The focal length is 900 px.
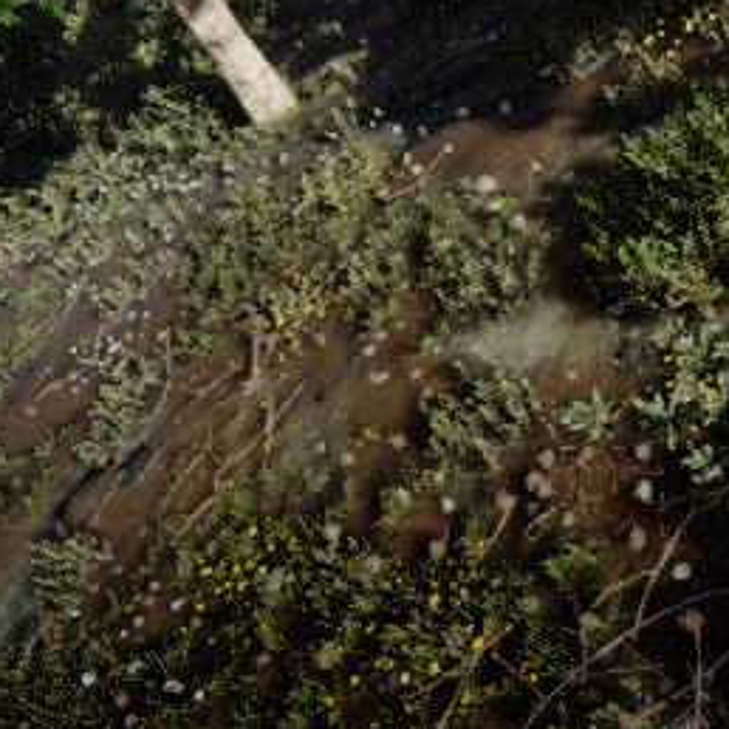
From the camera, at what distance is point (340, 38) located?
7.98 metres

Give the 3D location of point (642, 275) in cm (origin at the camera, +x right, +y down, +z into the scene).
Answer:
(127, -40, 395)

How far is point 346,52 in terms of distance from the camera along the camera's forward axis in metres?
7.80

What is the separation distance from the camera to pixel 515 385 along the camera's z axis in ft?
13.0

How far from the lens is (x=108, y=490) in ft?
17.7

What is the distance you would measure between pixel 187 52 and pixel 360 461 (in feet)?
19.8

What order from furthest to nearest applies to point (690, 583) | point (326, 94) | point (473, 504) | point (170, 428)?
1. point (326, 94)
2. point (170, 428)
3. point (473, 504)
4. point (690, 583)

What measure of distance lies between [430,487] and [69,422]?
3.00m

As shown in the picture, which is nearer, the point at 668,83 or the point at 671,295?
the point at 671,295

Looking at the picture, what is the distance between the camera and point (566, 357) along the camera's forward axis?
397cm

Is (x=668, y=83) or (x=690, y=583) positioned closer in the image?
(x=690, y=583)

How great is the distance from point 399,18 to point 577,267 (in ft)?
13.3

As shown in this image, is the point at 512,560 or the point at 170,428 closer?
the point at 512,560

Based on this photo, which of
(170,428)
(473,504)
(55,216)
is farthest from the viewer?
(55,216)

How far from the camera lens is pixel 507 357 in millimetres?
4151

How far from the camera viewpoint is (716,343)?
11.6 feet

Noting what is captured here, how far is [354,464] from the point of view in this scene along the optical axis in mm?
4383

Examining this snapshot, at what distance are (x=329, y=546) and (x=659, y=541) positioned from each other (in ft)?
4.70

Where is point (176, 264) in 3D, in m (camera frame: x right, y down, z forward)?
(-1.26, -0.75, 6.81)

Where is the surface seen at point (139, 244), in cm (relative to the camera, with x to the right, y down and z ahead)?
(-166, -98, 755)

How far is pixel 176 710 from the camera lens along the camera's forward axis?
4125 mm

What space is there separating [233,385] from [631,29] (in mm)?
3002

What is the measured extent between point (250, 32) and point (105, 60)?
2437 mm
